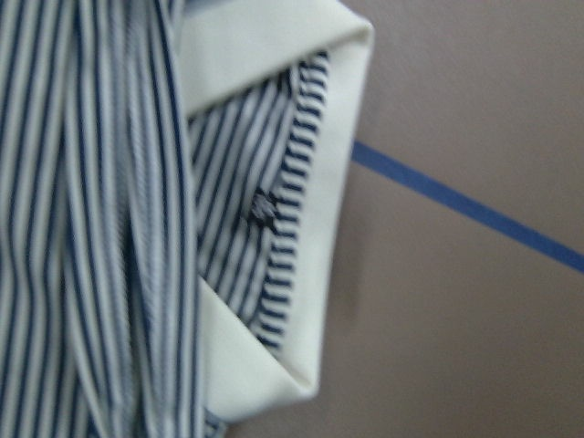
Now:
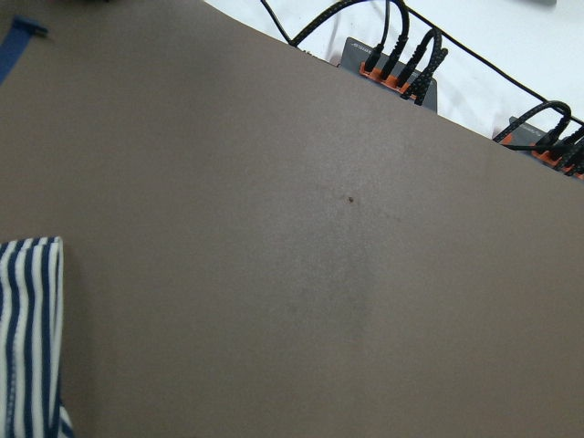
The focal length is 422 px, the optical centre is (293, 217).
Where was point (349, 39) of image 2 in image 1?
out of view
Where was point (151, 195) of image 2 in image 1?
out of view
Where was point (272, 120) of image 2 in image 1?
out of view
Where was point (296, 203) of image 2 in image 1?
out of view
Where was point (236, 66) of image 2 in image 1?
out of view
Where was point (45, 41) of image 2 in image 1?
out of view
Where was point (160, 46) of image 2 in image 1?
out of view
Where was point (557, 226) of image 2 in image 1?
out of view
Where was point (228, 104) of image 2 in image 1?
out of view
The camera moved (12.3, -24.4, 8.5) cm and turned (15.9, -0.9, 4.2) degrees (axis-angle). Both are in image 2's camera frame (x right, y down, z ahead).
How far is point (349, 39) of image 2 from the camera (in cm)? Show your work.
Match in image 1: out of view, so can't triangulate
Depth by eye ≈ 37.2 cm
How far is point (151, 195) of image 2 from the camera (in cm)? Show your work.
Match in image 1: out of view, so can't triangulate
Depth by eye ≈ 20.6 cm
